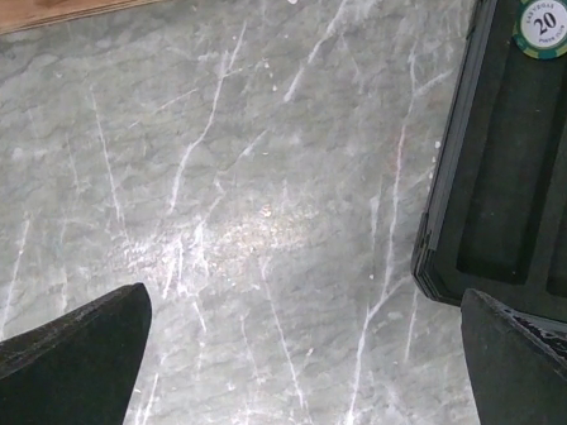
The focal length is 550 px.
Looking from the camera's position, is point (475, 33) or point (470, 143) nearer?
point (470, 143)

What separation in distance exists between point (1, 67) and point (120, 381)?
0.313 metres

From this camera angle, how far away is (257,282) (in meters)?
0.355

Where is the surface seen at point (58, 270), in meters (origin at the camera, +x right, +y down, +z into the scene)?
(-0.146, 0.038, 0.366)

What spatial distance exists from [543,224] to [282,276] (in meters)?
0.161

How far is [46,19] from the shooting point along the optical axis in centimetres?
36.4

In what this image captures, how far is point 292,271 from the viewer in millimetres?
354

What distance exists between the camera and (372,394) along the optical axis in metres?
0.346

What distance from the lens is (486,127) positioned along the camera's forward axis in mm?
297

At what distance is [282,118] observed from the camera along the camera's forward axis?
14.12 inches

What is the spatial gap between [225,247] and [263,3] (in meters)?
0.161

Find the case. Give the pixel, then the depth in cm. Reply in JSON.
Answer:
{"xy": [448, 195], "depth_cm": 29.6}

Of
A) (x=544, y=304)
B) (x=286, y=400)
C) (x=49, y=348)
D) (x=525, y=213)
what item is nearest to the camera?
(x=49, y=348)

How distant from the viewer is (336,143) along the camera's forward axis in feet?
1.165

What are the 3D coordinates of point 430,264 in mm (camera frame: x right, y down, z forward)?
(81, 29, 295)

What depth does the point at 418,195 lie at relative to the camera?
34.9 cm

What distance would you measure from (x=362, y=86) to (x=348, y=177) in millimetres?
60

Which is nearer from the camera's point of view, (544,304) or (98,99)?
(544,304)
